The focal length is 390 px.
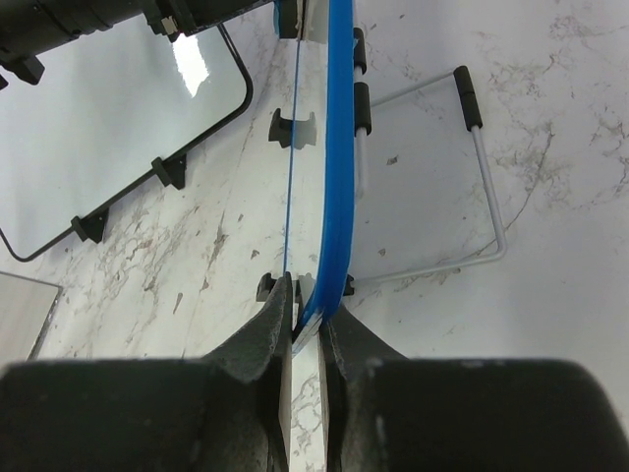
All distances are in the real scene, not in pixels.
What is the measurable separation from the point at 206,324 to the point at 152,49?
287 millimetres

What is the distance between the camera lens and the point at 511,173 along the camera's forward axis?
24.2cm

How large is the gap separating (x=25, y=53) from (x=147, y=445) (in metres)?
0.323

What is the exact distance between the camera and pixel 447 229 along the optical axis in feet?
0.826

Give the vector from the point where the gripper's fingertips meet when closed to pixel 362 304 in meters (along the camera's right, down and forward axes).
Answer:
(0.036, 0.026, 0.117)

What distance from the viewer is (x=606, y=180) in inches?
8.38

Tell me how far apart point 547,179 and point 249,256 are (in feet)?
0.761

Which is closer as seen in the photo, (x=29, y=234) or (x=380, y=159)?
(x=380, y=159)

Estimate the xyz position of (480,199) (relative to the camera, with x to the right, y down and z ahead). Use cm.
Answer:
(10.8, -2.4, 24.7)

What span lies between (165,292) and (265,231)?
0.130 m

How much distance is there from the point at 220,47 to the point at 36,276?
0.430 metres

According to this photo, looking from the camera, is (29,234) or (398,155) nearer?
(398,155)

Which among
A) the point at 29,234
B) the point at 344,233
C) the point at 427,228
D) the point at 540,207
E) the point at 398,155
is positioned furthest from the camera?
the point at 29,234

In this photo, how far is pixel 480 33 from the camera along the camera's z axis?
11.45 inches

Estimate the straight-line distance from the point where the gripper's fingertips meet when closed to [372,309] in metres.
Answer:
0.123

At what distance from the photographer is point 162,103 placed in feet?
1.327

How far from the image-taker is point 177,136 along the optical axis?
406 mm

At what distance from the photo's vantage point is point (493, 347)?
21.4cm

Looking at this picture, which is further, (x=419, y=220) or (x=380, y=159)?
(x=380, y=159)

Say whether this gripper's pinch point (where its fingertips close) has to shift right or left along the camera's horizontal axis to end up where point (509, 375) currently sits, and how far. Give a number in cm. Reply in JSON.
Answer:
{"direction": "right", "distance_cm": 1.9}

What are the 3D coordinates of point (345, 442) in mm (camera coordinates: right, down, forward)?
(5, 33, 61)

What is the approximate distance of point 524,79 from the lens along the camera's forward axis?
0.259 meters

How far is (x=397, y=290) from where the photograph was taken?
25.6 cm

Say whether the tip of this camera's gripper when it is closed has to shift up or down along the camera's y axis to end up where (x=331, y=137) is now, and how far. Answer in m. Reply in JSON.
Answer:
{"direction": "up", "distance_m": 0.041}

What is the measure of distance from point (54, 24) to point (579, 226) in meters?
0.345

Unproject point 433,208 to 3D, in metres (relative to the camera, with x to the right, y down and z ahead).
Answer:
(0.083, -0.019, 0.262)

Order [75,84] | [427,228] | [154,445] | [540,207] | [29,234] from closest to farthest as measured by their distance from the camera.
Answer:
[154,445] → [540,207] → [427,228] → [75,84] → [29,234]
